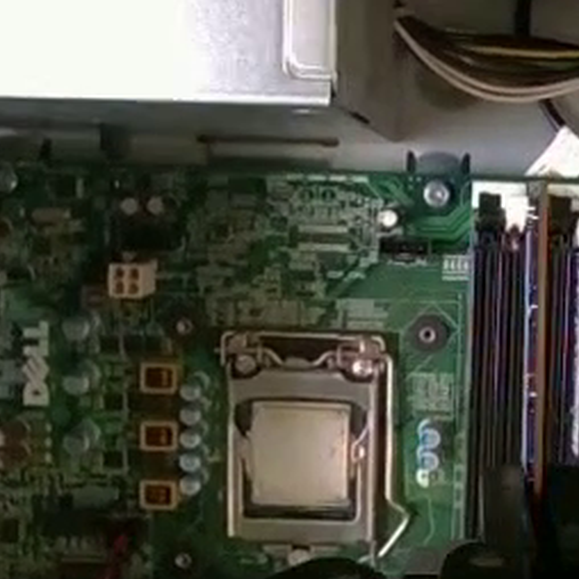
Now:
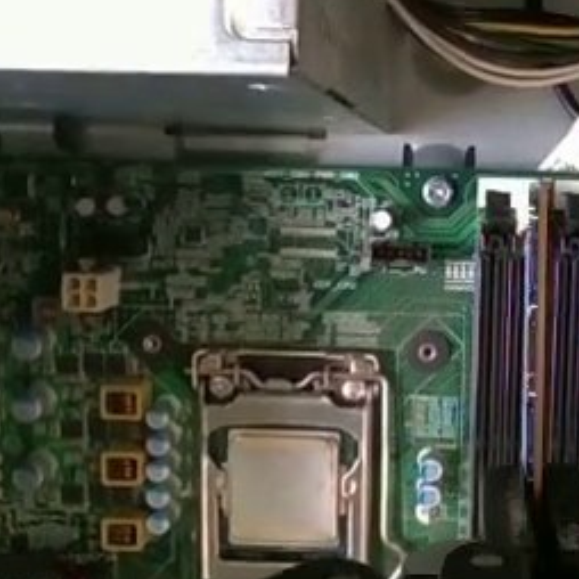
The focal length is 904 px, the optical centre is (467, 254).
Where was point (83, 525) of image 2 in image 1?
[122, 486]
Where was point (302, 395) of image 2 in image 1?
[317, 371]
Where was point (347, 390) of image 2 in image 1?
[357, 368]
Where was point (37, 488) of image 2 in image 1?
[83, 453]
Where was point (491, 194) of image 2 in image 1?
[483, 196]
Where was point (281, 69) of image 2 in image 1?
[324, 100]
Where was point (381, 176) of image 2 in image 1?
[388, 180]
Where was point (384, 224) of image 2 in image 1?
[390, 222]
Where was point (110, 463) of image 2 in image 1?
[148, 431]
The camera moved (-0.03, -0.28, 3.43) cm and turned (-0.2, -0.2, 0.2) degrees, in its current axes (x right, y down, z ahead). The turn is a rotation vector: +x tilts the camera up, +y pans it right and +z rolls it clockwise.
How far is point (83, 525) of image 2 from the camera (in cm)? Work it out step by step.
In image 1: (122, 486)
Lens distortion: small
Corrected for the turn = (122, 486) rotated by (0.2, 0.2, -0.2) degrees = (127, 484)
Disparity in x = 127 − 83 = 44 px
Pixels from centre = 127 − 467 = -340 px
Depth = (focal length × move right − pixels from centre × move ahead) / disparity = (904 × (-0.03) − (-340) × 3.43) / 44 = (-27.12 − (-1166.2)) / 44 = 1139.08 / 44 = 25.9 cm
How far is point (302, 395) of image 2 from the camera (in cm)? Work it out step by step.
In image 1: (317, 371)
Lens distortion: small
Corrected for the turn = (317, 371) rotated by (0.2, 0.2, -0.2) degrees = (321, 368)
Disparity in y = 368 − 395 = -27 px
Pixels from centre = 368 − 254 = 114 px
Depth = (focal length × move down − pixels from centre × move ahead) / disparity = (904 × (-0.28) − 114 × 3.43) / (-27) = (-253.12 − 391.02) / (-27) = -644.14 / (-27) = 23.9 cm
